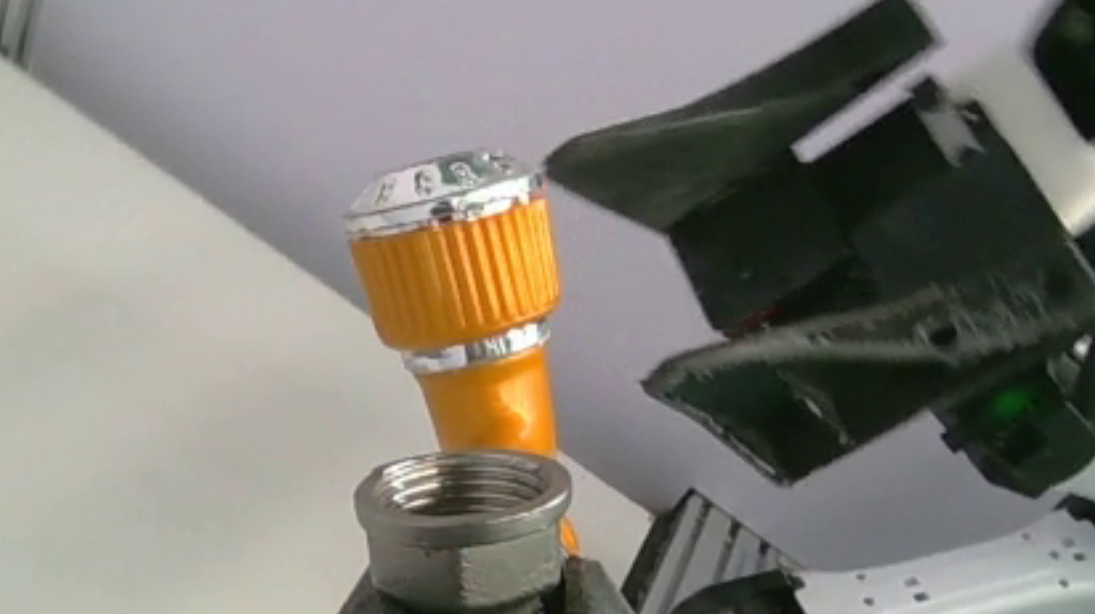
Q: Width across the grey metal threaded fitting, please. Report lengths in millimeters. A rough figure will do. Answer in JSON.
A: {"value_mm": 22}
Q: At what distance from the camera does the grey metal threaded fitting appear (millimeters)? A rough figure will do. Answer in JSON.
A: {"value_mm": 116}
